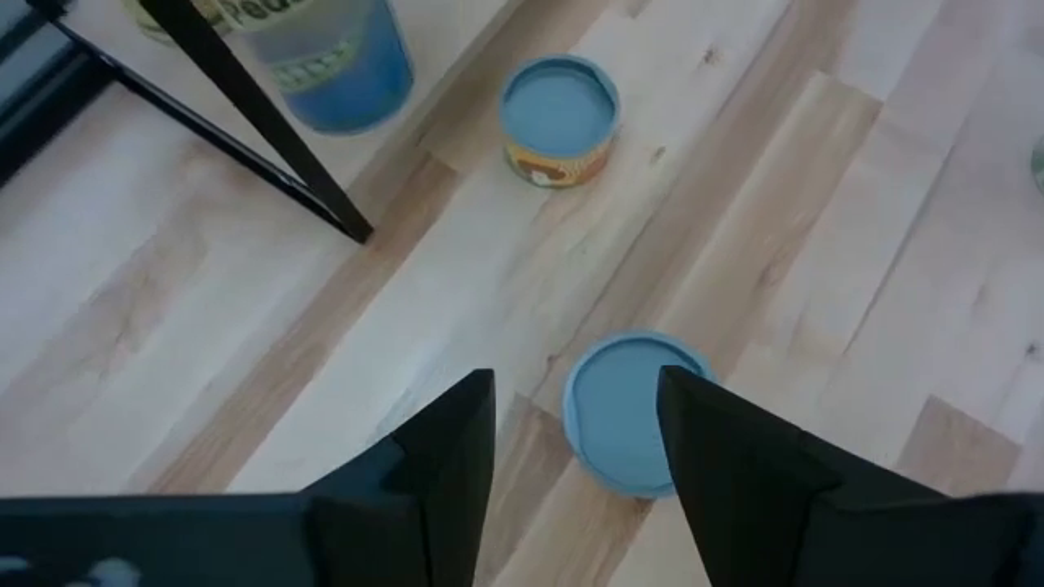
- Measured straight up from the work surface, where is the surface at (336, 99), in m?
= 0.073
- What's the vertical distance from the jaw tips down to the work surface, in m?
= 0.161
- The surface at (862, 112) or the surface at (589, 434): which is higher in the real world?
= surface at (589, 434)
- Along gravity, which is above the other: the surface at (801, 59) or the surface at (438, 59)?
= surface at (438, 59)
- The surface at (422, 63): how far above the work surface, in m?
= 0.046
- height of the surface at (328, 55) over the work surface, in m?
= 0.099
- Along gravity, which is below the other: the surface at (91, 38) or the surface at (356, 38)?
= surface at (91, 38)
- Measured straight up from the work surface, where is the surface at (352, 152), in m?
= 0.047
